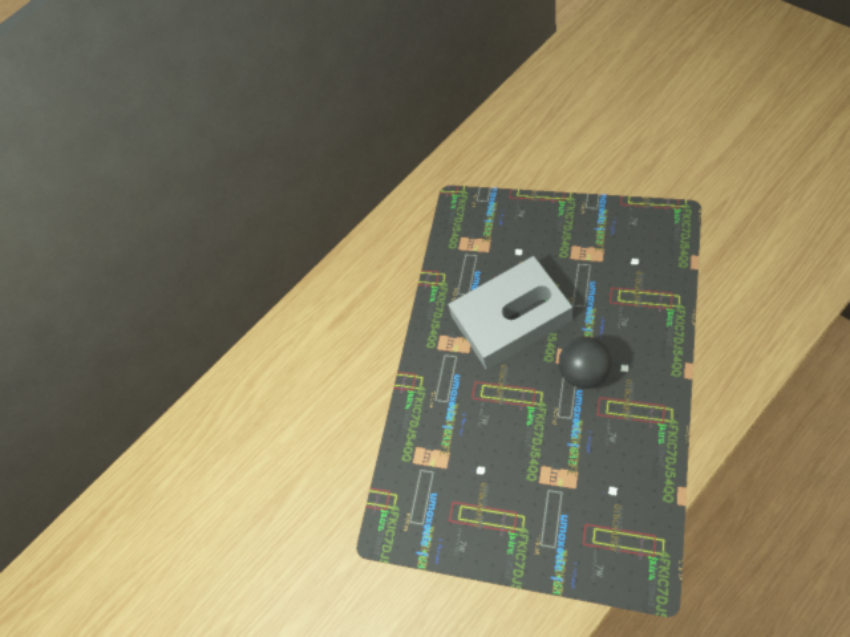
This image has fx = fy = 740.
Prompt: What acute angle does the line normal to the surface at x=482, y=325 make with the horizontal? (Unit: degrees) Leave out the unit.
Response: 90

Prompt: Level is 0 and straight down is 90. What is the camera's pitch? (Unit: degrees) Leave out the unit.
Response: 61

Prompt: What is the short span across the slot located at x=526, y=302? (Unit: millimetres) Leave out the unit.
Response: 27

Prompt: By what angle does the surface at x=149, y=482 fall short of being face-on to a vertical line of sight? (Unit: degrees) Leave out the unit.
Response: 0

